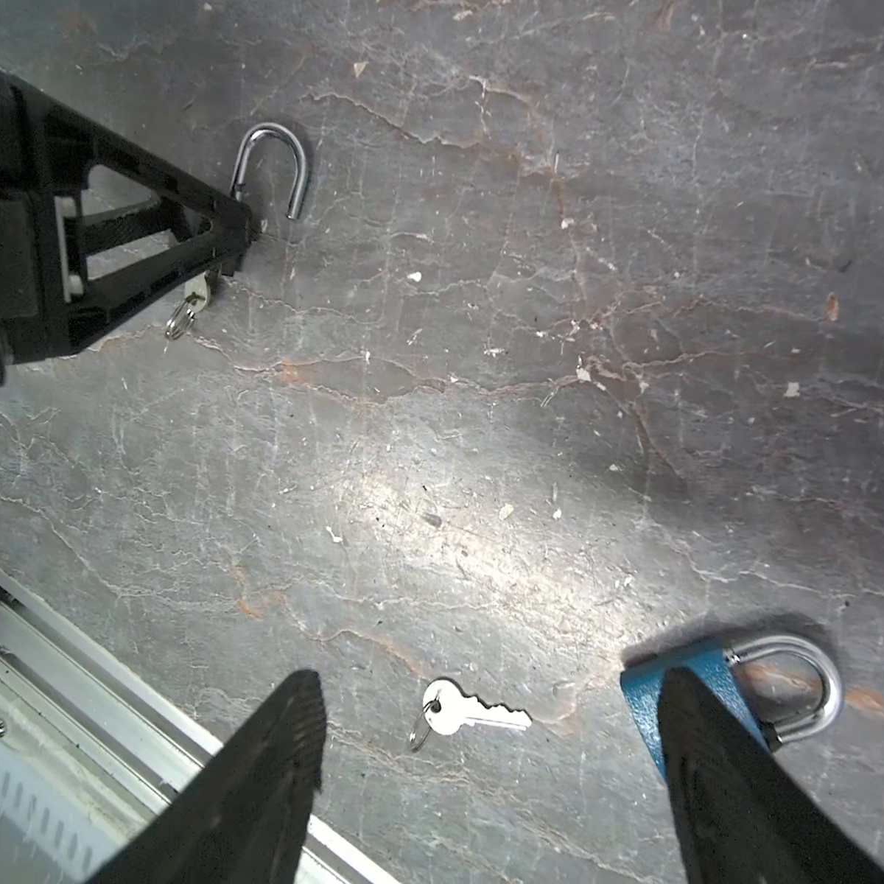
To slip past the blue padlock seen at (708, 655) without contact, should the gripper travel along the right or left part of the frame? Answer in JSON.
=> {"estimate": "left"}
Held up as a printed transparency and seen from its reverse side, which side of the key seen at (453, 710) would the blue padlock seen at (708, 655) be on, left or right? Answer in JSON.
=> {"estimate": "left"}
